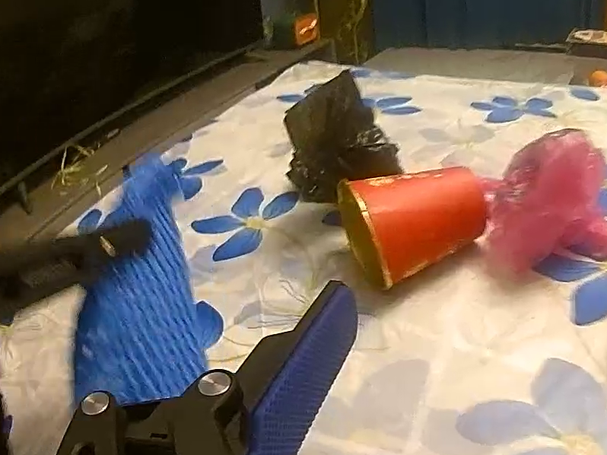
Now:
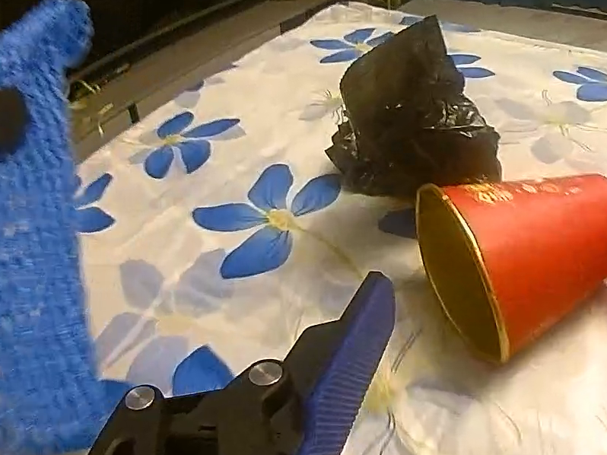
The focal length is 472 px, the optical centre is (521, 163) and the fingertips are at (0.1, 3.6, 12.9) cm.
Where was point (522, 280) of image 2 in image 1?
[399, 236]
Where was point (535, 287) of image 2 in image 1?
[410, 241]
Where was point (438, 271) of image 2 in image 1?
[355, 240]
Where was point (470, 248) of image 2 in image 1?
[362, 212]
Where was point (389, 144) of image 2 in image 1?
[323, 162]
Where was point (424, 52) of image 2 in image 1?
[342, 96]
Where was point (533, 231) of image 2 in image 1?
[408, 204]
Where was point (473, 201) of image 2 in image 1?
[367, 186]
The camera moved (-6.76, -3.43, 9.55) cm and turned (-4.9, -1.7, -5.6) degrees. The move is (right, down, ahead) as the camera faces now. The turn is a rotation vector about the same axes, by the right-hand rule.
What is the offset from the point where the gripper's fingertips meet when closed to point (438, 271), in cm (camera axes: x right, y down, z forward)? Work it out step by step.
Match in image 1: (355, 240)
Lens distortion: small
Without the rotation = (355, 240) rotated by (4.9, 1.7, 5.6) degrees = (367, 183)
Shift in y = 183 − 271 = -88 px
Pixels from centre = 183 − 163 = 20 px
Depth = (focal length × move down − pixels from centre × move ahead) ÷ shift = (472 × (-3.43) − 20 × 9.55) ÷ (-88) = (-1618.96 − 191) ÷ (-88) = -1809.96 ÷ (-88) = 20.6 cm
Right of the camera = (x − centre x) × depth ÷ focal length = (438 − 521) × 20.6 ÷ 472 = -3.6 cm
Down from the camera = (y − centre y) × depth ÷ focal length = (271 − 163) × 20.6 ÷ 472 = 4.7 cm
From the fingertips = (right, down, depth) − fingertips = (-3.6, 4.7, 20.6) − (0.1, 3.6, 12.9) = (-3.7, 1.1, 7.7) cm
Would the fingertips close on that exact spot? no
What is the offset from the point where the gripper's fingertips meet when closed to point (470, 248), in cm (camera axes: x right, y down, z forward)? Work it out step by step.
Match in image 1: (362, 212)
Lens distortion: too large to triangulate
Depth ≈ 16.7 cm
Right of the camera = (x − centre x) × depth ÷ focal length = (470 − 521) × 16.7 ÷ 472 = -1.8 cm
Down from the camera = (y − centre y) × depth ÷ focal length = (248 − 163) × 16.7 ÷ 472 = 3.0 cm
From the fingertips = (right, down, depth) − fingertips = (-1.8, 3.0, 16.7) − (0.1, 3.6, 12.9) = (-1.9, -0.6, 3.8) cm
Would the fingertips close on that exact spot? no
